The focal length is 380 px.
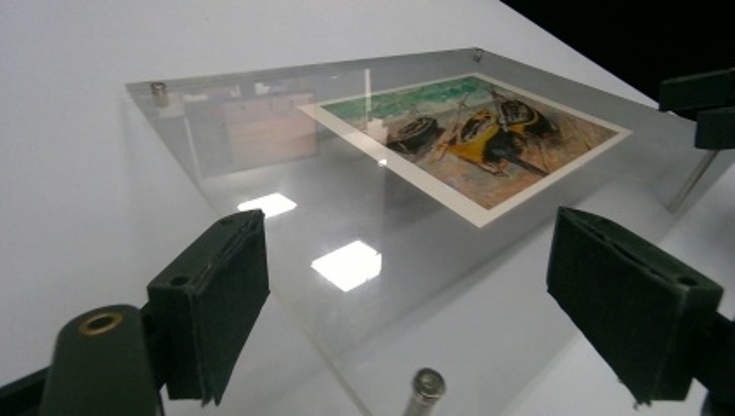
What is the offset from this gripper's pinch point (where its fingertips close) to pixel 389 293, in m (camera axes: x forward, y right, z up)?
(0.066, 0.001, -0.033)

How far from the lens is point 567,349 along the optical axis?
0.182m

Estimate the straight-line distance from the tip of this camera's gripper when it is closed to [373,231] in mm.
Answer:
90

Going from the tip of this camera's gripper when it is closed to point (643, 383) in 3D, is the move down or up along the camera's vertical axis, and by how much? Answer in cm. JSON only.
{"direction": "down", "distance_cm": 2.5}

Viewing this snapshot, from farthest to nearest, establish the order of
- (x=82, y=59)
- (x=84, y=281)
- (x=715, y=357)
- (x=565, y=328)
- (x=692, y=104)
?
1. (x=692, y=104)
2. (x=82, y=59)
3. (x=565, y=328)
4. (x=84, y=281)
5. (x=715, y=357)

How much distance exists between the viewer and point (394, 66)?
0.320 m

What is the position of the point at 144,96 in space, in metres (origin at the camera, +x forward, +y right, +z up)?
(0.229, -0.137, 0.069)

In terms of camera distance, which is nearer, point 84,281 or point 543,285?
point 84,281

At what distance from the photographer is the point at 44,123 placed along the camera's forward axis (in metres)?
0.196

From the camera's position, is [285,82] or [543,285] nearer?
[543,285]

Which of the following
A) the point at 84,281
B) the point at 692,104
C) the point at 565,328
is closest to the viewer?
the point at 84,281

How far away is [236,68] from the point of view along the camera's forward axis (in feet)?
0.897

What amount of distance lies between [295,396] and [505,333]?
10.2 cm

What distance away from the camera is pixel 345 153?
24.1 cm

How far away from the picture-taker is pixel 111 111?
0.214 metres

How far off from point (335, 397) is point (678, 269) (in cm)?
11.9

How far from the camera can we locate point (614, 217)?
0.872ft

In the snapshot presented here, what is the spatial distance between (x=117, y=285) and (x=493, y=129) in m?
0.206

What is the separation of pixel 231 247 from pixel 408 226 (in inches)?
5.67

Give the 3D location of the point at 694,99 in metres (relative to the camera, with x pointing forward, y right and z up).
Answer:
(0.279, 0.244, 0.081)

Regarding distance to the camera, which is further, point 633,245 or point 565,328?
point 565,328

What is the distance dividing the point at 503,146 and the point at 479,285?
0.251 feet

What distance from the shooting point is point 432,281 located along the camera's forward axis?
190 millimetres

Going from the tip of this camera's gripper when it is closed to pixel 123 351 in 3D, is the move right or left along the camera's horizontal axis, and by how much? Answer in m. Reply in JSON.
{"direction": "left", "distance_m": 0.045}

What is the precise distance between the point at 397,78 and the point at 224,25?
0.501ft

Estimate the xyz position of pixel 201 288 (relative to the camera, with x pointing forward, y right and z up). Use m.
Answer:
(0.064, -0.028, -0.014)

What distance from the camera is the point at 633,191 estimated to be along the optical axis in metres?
0.294
